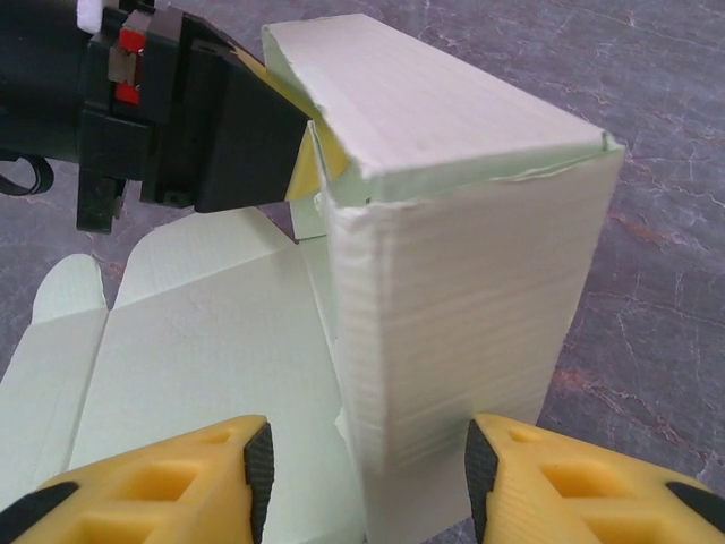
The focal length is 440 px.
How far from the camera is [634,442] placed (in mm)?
194

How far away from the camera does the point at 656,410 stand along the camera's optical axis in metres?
0.200

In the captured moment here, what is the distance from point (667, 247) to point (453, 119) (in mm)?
224

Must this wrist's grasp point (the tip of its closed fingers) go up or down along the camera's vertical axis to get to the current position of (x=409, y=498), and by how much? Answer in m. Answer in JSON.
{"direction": "down", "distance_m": 0.021}

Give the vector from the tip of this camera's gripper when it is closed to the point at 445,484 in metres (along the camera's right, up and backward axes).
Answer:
(0.019, -0.019, -0.017)

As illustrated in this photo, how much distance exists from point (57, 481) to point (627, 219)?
27.6cm

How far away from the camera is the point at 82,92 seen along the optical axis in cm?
13.9

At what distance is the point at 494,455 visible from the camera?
0.075m

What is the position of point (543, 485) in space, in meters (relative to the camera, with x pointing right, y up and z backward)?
(0.025, -0.031, -0.063)

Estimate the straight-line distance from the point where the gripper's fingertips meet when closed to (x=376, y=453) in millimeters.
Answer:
4

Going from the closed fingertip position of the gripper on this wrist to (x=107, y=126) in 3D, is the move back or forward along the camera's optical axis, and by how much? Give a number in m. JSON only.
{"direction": "forward", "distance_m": 0.034}

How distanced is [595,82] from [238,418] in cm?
33.4

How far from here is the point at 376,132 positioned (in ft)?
0.233

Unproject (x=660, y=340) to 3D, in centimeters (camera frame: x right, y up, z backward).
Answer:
(14.4, -3.5, -21.5)

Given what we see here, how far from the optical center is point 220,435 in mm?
80

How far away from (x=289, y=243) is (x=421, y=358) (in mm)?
193

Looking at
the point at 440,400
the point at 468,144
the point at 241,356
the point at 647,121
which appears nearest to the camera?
the point at 468,144

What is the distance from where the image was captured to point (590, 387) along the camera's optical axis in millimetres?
208

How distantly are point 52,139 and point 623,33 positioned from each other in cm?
38.0

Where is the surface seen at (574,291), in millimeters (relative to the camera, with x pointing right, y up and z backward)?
(39, -4, -83)

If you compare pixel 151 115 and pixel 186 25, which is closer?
pixel 151 115

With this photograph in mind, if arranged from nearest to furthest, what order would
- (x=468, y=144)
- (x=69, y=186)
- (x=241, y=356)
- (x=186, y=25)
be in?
(x=468, y=144)
(x=186, y=25)
(x=241, y=356)
(x=69, y=186)

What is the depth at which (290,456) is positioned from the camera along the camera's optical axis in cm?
18.8

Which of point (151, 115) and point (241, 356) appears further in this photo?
point (241, 356)

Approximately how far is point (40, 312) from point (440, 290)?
0.277 metres

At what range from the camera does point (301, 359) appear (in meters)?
0.215
